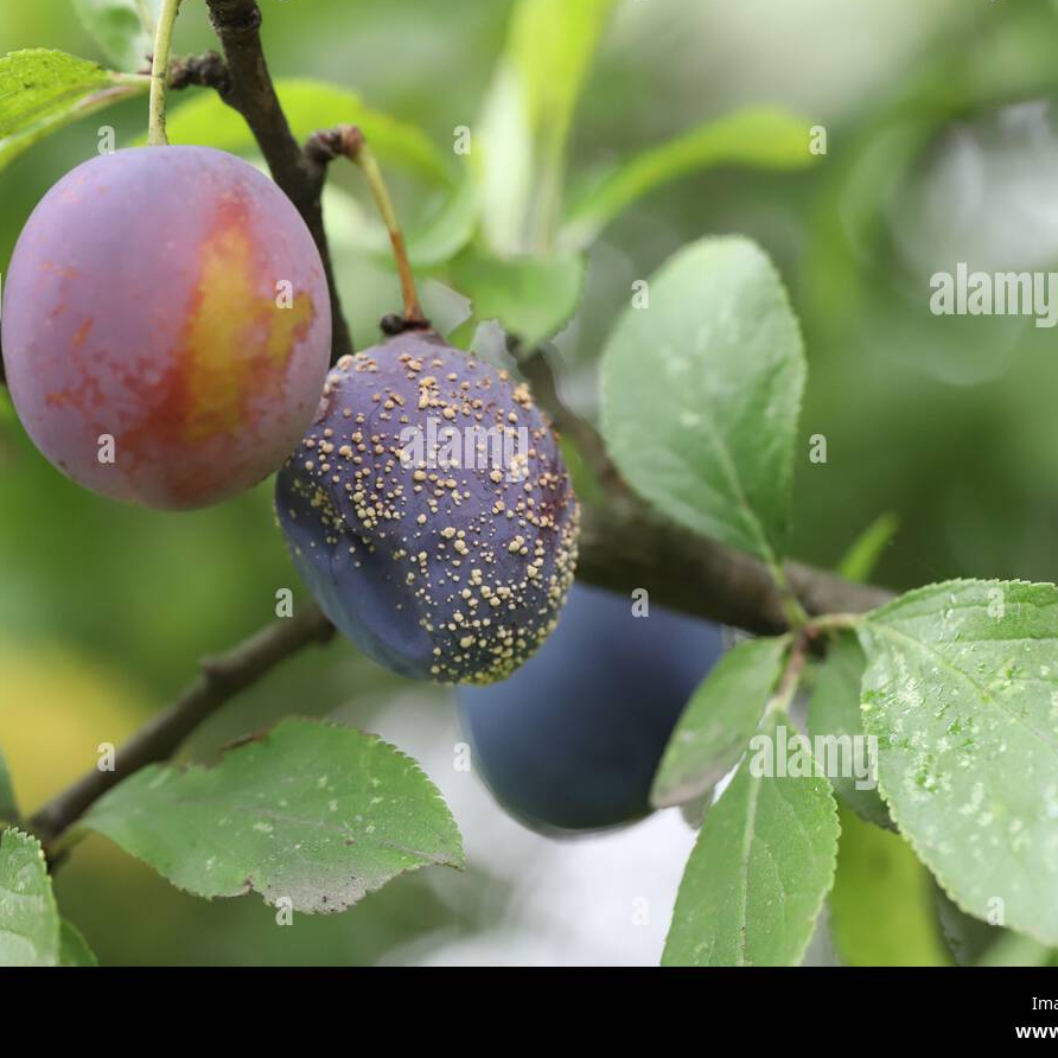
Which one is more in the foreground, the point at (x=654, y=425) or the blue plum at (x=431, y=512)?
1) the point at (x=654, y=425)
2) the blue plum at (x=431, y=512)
2)

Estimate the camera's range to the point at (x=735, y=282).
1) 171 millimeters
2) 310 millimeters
2)

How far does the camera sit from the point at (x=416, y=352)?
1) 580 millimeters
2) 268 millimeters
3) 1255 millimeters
2)

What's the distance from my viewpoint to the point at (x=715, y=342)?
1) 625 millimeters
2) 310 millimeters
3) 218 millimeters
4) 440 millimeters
2)

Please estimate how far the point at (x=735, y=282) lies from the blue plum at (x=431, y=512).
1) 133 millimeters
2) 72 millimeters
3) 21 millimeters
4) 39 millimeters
2)

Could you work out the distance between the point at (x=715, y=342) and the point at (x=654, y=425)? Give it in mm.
14 millimeters

